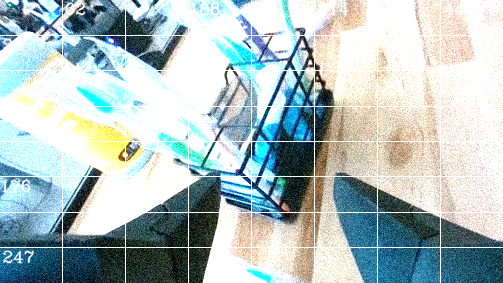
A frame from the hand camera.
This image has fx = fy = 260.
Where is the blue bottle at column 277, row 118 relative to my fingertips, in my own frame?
right by 9 mm, then up by 3 mm, then forward by 108 mm

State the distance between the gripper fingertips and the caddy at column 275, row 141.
roughly 106 mm

